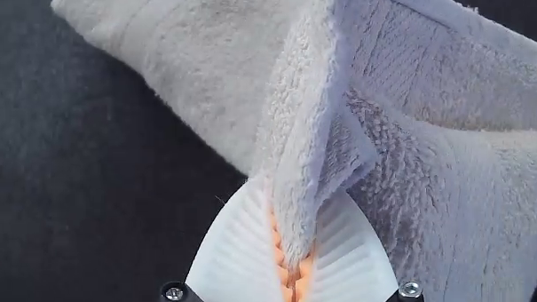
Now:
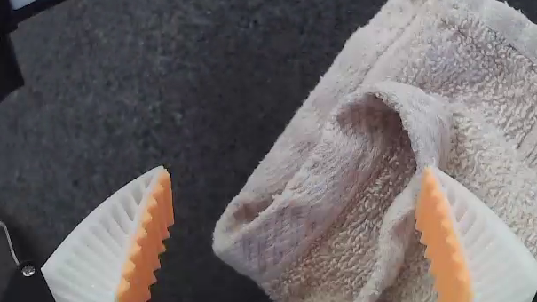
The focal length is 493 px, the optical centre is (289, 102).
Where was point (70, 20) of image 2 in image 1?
out of view
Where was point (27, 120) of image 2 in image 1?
out of view
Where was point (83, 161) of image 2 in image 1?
out of view
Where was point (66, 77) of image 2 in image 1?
out of view
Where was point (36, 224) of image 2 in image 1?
out of view
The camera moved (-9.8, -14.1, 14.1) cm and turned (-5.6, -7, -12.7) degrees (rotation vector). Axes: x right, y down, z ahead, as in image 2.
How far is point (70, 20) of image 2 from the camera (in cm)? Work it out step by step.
Same point in image 1: out of view, so can't triangulate
Depth ≈ 27.1 cm
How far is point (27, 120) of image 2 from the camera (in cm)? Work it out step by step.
Same point in image 1: out of view, so can't triangulate
Depth ≈ 26.2 cm
